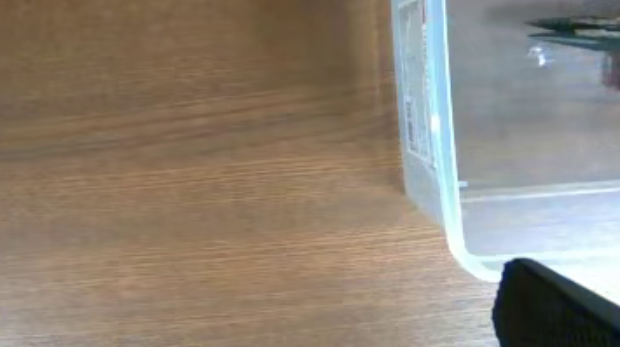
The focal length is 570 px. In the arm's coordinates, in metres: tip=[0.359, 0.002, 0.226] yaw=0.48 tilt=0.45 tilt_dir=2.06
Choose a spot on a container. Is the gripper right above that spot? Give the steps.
Container: at (542, 154)
Spot straight below the gripper: (231, 149)
Gap right in the image ~ 0.183 m
Gap up in the image ~ -0.002 m
Image right, in the arm's axes = (cos(yaw), sin(yaw)) = (cos(0.48), sin(0.48)) = (0.887, 0.462)
Image up, in the arm's axes = (-sin(yaw), cos(yaw)) = (-0.462, 0.887)
Move = gap right * image right + gap up * image up = 0.183 * (0.887, 0.462) + (-0.002) * (-0.462, 0.887) = (0.163, 0.083) m
Goal = tip + move = (0.359, 0.002) + (0.163, 0.083) = (0.522, 0.085) m
Length of the move = sqrt(0.163**2 + 0.083**2) = 0.183 m
Lined up (within 0.02 m)? 0.183 >= 0.02, so no
